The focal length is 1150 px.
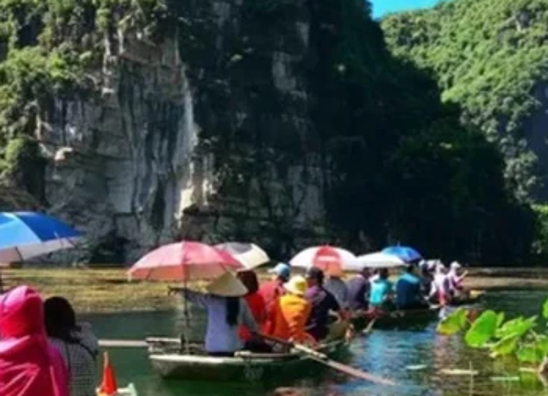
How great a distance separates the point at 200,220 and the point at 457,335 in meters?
44.0

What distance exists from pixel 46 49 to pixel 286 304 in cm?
5383

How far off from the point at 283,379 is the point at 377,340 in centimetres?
670

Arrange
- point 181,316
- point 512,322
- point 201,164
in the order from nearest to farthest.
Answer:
point 512,322
point 181,316
point 201,164

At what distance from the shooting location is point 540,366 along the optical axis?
15.2m

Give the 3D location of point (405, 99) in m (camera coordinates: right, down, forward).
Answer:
(9.08, -6.74, 79.47)

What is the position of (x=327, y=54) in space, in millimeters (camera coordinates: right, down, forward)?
(3408, -9166, 73824)

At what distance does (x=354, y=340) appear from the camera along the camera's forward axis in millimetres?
20798

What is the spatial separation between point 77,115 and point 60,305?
5777cm

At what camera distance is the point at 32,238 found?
10.2 metres

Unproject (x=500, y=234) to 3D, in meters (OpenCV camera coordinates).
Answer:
(14.33, 2.34, 72.87)

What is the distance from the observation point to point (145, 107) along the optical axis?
66469 mm

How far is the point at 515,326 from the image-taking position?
1297 cm

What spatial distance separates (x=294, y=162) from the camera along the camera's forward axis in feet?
229

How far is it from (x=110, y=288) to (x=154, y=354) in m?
22.5

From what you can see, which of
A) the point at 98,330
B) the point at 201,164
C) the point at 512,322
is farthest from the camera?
the point at 201,164

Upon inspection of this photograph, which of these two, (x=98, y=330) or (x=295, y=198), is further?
(x=295, y=198)

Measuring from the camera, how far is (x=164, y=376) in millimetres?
14503

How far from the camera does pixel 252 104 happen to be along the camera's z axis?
225ft

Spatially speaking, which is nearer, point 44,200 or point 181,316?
point 181,316

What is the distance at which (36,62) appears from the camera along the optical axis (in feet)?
216

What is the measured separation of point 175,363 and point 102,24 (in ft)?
174

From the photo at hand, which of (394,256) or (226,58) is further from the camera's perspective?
(226,58)
